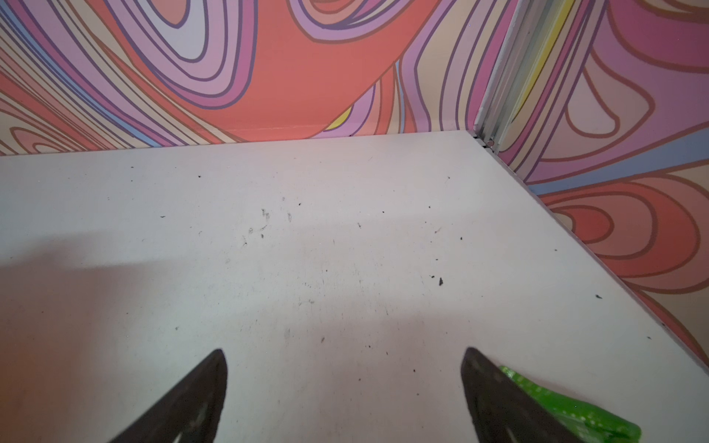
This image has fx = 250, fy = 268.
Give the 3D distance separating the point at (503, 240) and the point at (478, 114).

27.3cm

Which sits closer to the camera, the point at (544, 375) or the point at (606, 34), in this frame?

the point at (544, 375)

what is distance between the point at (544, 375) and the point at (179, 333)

25.1cm

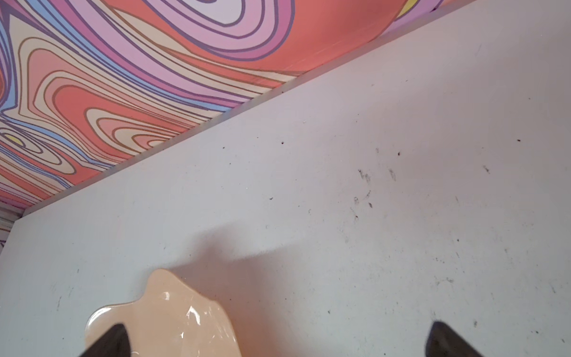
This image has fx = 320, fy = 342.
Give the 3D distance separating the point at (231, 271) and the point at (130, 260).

18.6cm

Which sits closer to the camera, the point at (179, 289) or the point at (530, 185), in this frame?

the point at (530, 185)

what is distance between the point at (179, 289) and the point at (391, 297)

18.8cm

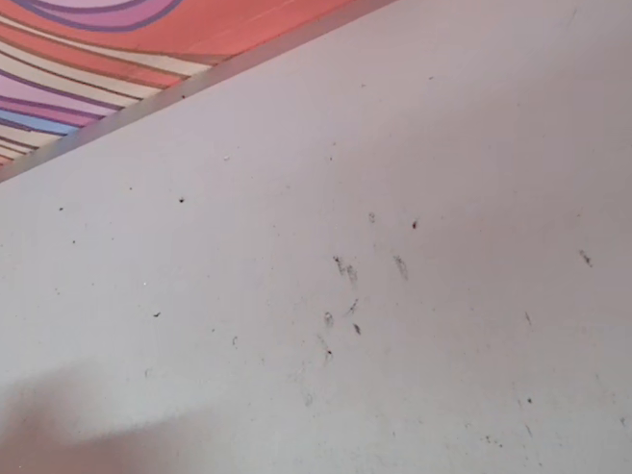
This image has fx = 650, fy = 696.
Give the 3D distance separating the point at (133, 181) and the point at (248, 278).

12.0cm

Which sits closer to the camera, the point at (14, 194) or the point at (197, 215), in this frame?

the point at (197, 215)

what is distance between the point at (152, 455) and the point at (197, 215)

12.9cm

